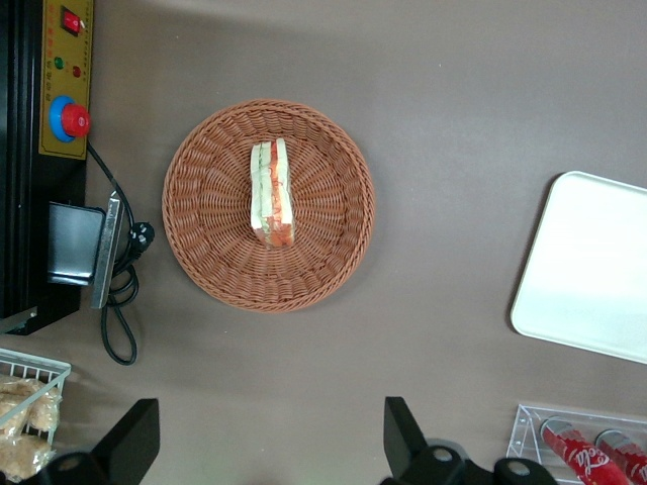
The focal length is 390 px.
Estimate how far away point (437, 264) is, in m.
0.61
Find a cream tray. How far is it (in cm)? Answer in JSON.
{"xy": [597, 273], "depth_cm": 61.4}
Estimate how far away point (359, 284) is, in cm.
61.1
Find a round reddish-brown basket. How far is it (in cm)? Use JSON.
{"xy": [217, 258], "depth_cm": 57.8}
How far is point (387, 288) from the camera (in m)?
0.61
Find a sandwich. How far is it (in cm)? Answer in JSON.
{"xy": [271, 192], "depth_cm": 48.9}
